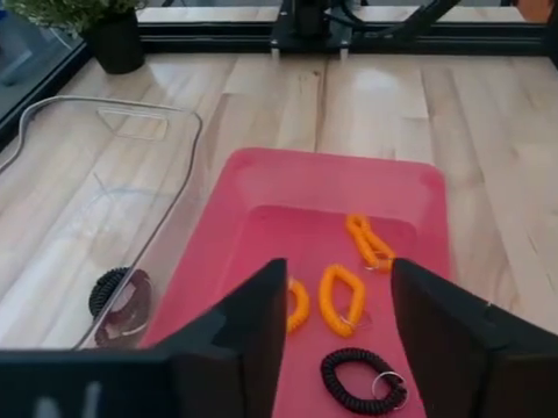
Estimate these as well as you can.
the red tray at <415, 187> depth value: 35.0cm
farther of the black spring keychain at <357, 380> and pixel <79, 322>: pixel <79, 322>
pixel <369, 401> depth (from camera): 25.0cm
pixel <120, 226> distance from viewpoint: 39.0cm
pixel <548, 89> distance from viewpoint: 48.5cm
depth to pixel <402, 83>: 52.6cm
